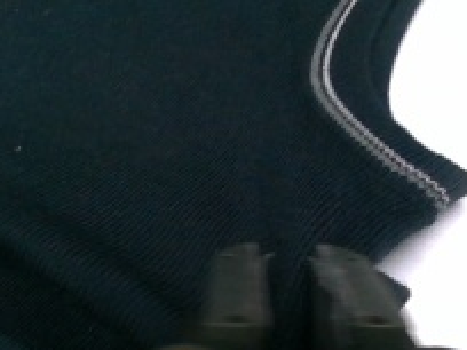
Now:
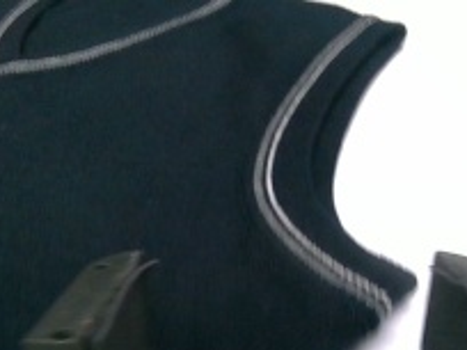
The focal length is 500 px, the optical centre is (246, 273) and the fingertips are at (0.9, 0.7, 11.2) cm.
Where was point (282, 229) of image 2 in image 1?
[341, 119]
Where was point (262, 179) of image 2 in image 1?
[319, 73]
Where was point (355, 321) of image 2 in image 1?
[416, 208]
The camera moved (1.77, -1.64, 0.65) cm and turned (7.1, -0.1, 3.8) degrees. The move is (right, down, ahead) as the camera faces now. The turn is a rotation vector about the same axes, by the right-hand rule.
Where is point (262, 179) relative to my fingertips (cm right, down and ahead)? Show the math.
Same point in image 1: (319, 73)
Lens distortion: small
With the camera's turn undone = (319, 73) rotated by (-7.1, 0.1, -3.8) degrees = (306, 138)
Parallax in x = 306 − 262 = 44 px
Pixels from centre = 306 − 246 = 60 px
Depth = (focal length × move right − pixels from centre × move ahead) / parallax = (500 × 1.77 − 60 × 0.65) / 44 = (885 − 39) / 44 = 846 / 44 = 19.2 cm
Right of the camera = (x − centre x) × depth / focal length = (262 − 246) × 19.2 / 500 = 0.6 cm
Down from the camera = (y − centre y) × depth / focal length = (179 − 273) × 19.2 / 500 = -3.6 cm
From the fingertips = (right, down, depth) − fingertips = (0.6, -3.6, 19.2) − (0.9, 0.7, 11.2) = (-0.3, -4.3, 8.0) cm
If I closed now, would that point be between the fingertips? no
